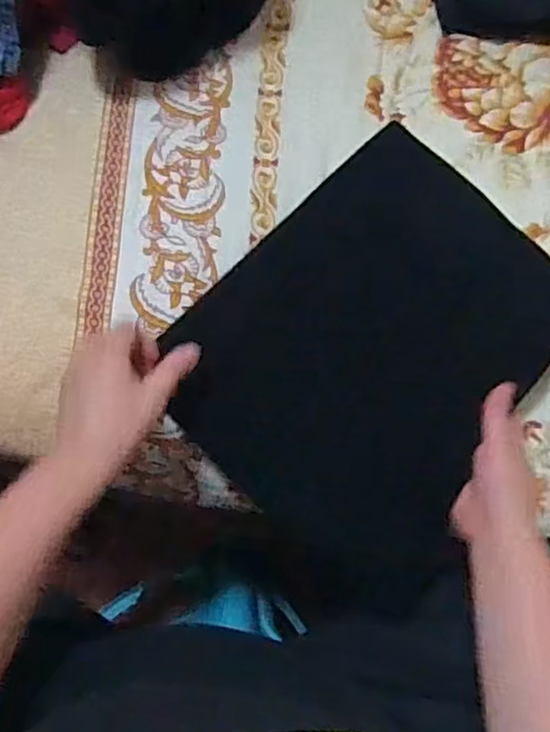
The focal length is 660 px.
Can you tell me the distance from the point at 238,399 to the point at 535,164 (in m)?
0.361

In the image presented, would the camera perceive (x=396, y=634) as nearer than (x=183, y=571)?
Yes

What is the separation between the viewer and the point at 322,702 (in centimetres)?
56.5

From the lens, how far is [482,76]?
2.136 ft

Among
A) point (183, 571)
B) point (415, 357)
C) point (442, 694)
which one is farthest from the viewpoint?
point (183, 571)

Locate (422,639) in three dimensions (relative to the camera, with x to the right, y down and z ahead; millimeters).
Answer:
(117, 217, 566)

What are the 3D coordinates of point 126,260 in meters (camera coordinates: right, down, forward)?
(-0.133, -0.096, 0.573)

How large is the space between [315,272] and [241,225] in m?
0.082

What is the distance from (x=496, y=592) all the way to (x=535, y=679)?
61 mm

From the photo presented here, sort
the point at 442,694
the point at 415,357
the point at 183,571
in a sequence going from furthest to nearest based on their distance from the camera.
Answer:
the point at 183,571, the point at 415,357, the point at 442,694

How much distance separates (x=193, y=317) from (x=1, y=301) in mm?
169

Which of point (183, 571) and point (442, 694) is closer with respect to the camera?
point (442, 694)

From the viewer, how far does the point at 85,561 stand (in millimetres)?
966

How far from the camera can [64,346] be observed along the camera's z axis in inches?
22.02

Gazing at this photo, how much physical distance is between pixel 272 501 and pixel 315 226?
10.06 inches

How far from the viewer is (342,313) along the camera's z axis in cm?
61.8

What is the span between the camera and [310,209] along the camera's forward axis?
1.959 ft

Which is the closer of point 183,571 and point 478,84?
point 478,84

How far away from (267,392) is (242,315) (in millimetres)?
76

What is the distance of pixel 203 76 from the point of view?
0.614 metres

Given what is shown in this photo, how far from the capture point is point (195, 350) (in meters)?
0.489

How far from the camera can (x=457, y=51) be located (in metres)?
0.657

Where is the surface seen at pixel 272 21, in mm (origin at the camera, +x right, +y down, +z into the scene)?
(-3, -347, 635)
